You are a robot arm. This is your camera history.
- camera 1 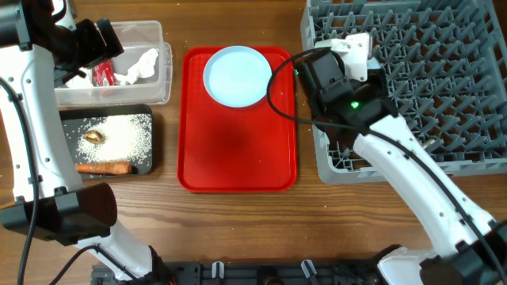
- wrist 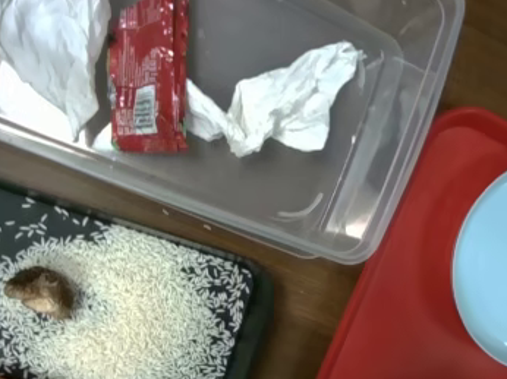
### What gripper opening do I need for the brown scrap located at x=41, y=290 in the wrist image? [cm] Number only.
3

